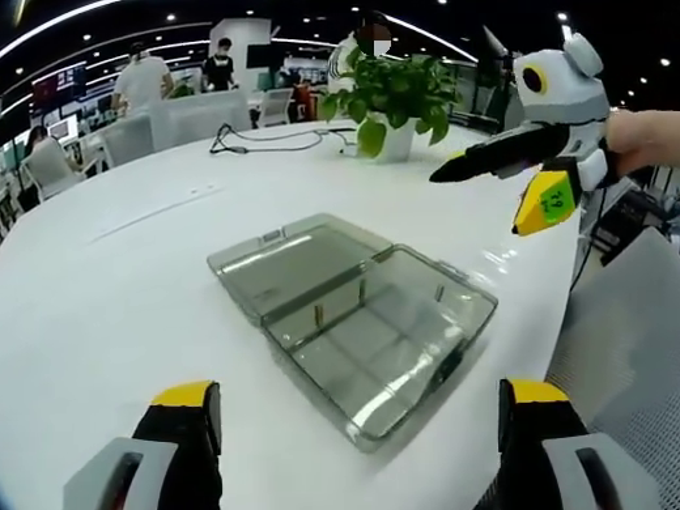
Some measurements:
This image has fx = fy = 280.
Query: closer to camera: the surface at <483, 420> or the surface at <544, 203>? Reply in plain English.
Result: That's the surface at <544, 203>.
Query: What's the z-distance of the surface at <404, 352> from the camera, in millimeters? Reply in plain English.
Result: Depth: 217 mm.
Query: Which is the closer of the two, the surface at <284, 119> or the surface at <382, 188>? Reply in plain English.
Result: Should be the surface at <382, 188>.
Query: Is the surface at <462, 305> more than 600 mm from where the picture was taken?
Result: no
